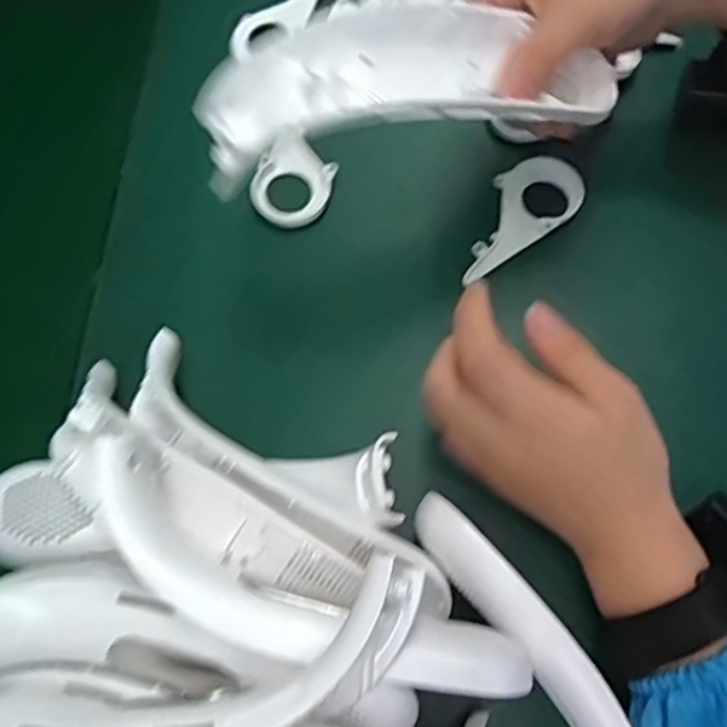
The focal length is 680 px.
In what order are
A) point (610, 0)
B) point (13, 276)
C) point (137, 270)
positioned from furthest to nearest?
1. point (13, 276)
2. point (137, 270)
3. point (610, 0)

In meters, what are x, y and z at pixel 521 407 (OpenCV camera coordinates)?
(0.067, 0.019, 0.281)

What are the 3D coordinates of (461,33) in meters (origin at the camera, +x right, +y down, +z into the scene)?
(0.047, -0.152, 0.334)

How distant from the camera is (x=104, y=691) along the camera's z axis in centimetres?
28.5

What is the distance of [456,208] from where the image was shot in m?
0.43

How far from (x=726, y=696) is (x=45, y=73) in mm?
867

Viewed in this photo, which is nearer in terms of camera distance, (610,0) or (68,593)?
(68,593)

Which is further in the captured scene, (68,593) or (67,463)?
(67,463)

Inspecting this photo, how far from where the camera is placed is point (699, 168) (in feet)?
1.38

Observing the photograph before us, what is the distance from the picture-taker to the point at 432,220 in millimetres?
435

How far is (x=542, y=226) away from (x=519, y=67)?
0.336ft

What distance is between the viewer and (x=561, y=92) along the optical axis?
0.37 m

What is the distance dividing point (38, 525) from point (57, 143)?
62.6cm

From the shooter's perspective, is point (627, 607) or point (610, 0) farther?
point (610, 0)

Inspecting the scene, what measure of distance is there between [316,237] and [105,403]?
0.17 metres

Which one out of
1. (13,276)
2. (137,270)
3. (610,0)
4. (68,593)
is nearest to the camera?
(68,593)

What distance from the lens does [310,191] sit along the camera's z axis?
0.43m

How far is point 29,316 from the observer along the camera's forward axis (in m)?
0.81

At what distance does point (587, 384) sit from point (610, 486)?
4.6 centimetres

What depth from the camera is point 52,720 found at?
247 millimetres

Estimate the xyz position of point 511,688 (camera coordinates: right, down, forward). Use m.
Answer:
(0.059, 0.130, 0.254)

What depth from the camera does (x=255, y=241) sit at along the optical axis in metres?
0.42

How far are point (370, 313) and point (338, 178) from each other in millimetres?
82
